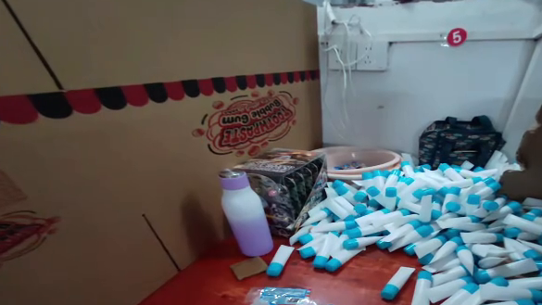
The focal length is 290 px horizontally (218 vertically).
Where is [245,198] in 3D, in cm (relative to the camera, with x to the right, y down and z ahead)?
(-4.9, 11.2, 57.4)

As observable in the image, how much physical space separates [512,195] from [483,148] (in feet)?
0.628

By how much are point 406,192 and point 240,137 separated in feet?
1.373

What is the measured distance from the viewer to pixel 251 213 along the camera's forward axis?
58.7cm

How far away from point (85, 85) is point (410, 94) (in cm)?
78.1

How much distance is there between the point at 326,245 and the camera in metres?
0.576

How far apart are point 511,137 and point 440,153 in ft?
0.728

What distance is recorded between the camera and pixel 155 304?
1.728 feet

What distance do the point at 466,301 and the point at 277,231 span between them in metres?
0.447

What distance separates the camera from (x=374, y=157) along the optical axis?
1.001m

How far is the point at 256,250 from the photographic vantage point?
24.10 inches

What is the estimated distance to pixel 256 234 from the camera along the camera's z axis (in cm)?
60.3

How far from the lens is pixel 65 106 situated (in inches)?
17.98

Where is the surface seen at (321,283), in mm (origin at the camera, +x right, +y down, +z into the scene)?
(82, 323, 500)

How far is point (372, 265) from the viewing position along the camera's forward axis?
1.718 ft

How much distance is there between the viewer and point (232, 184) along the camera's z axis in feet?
1.840

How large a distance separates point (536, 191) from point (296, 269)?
61.1 centimetres

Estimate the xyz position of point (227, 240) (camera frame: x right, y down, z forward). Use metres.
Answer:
(-0.109, 0.268, 0.696)
